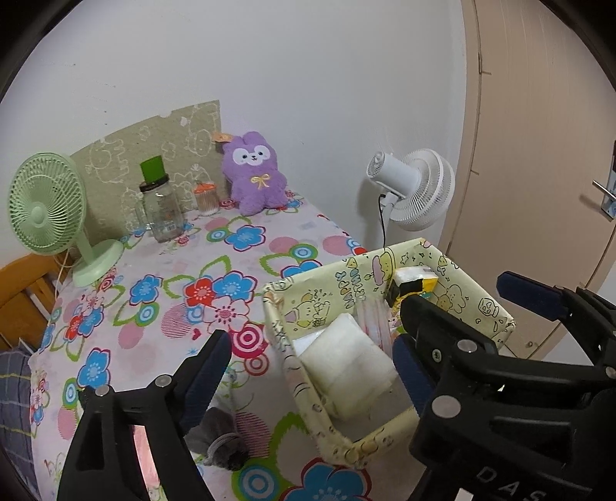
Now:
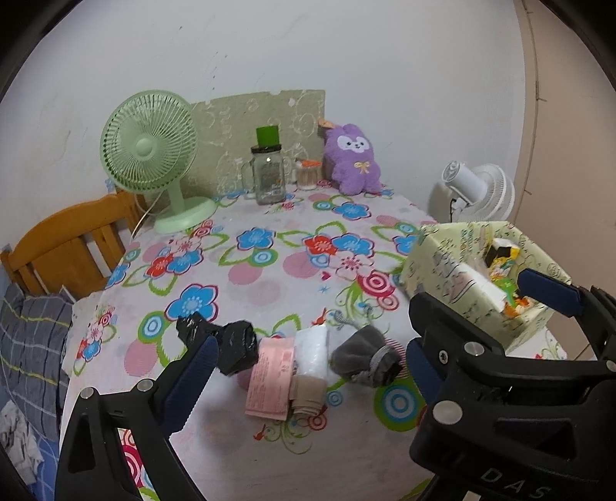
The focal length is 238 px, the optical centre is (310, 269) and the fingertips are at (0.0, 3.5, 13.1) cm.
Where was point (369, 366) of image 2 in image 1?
[207, 456]
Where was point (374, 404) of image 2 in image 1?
[232, 484]
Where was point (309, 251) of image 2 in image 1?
[187, 303]
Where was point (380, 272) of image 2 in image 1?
[253, 324]
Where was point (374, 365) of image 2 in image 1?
[210, 456]
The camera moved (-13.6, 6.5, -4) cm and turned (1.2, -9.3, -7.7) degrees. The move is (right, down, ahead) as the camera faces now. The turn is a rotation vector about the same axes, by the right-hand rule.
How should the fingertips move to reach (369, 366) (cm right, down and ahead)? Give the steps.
In image 1: (207, 456)
Lens distortion: too large to triangulate
Depth by eye ~ 19.2 cm
Right of the camera ~ 5.2 cm
Down from the camera ~ 8.5 cm
From the fingertips = (right, down, depth) - fingertips = (5.2, 8.5, 19.2) - (0.0, 3.5, 13.1) = (5.2, 5.0, 6.1) cm
Would the fingertips close on that exact spot? no
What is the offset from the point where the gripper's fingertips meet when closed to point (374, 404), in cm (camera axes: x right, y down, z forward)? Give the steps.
In image 1: (232, 484)
Lens distortion: too large to triangulate
Depth by eye ~ 19.3 cm
Right of the camera ~ 6.1 cm
Down from the camera ~ 12.7 cm
From the fingertips = (right, down, depth) - fingertips = (6.1, 12.7, 19.3) - (0.0, 3.5, 13.1) = (6.1, 9.2, 6.2) cm
Would the fingertips close on that exact spot? no
